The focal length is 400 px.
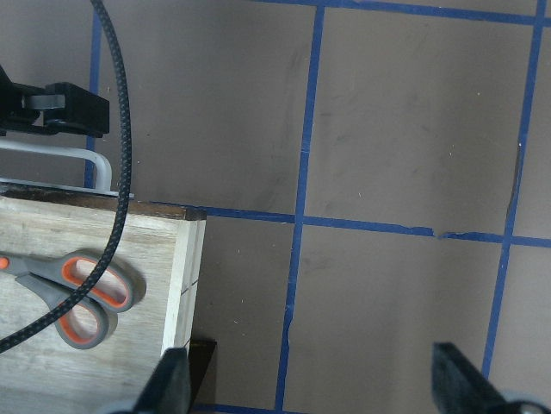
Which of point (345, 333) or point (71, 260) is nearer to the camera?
point (71, 260)

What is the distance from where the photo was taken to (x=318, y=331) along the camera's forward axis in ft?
1.55

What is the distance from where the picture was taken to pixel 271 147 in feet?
1.47

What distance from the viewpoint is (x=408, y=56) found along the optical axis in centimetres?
43.5

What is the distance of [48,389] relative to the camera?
0.35m

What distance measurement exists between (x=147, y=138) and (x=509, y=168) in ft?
1.33

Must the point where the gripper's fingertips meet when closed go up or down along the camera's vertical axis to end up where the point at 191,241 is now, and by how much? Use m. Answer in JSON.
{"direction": "up", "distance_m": 0.032}

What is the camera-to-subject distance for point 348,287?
0.47 m

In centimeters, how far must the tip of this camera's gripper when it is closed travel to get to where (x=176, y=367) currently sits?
5.5

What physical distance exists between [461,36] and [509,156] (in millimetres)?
142

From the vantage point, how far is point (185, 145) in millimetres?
451

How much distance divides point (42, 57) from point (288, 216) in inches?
12.90

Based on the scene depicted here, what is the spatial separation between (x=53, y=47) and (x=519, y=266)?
581 mm

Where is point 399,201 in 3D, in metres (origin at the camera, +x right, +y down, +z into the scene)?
(0.139, -0.008, 0.453)

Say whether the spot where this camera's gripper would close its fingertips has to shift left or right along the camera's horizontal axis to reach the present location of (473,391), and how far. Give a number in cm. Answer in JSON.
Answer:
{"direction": "right", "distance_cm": 4.4}

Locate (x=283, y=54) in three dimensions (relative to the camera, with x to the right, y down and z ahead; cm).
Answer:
(0.8, -16.8, 43.7)

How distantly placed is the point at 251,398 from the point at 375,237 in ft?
0.80

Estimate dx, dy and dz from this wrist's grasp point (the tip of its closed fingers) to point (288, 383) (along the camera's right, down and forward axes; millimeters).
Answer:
(3, 152, 319)

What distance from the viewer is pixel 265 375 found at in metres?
0.48

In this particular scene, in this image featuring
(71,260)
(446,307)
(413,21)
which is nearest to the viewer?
(71,260)

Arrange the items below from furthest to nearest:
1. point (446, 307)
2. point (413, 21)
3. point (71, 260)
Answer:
point (446, 307)
point (413, 21)
point (71, 260)

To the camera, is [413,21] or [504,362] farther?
[504,362]

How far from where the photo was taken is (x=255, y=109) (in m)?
0.45

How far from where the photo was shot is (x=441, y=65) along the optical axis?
1.427ft

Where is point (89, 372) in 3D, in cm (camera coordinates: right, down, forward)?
(-16.5, 14.4, 35.1)

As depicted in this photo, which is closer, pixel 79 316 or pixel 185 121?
pixel 79 316

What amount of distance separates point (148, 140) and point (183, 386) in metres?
0.36
